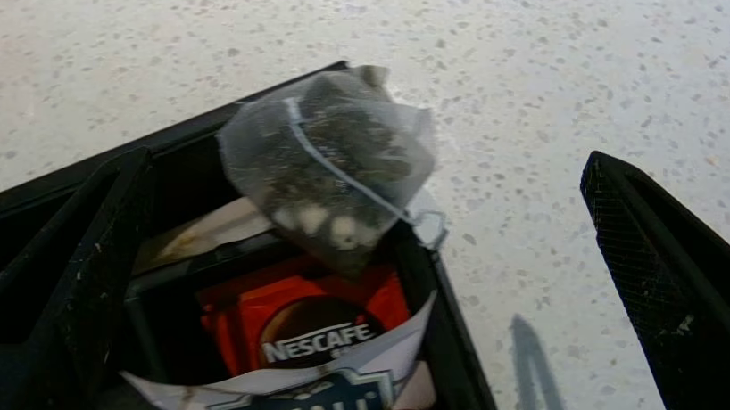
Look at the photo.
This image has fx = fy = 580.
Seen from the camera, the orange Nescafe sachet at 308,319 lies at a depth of 169 mm.
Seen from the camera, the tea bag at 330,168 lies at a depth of 141 mm.
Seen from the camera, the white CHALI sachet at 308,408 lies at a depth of 168 mm.
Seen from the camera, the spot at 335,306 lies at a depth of 169 mm.
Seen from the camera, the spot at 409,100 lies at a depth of 260 mm.
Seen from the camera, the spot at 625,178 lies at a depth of 112 mm.
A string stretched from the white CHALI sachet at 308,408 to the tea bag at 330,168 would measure 73 mm.
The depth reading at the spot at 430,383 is 176 mm.
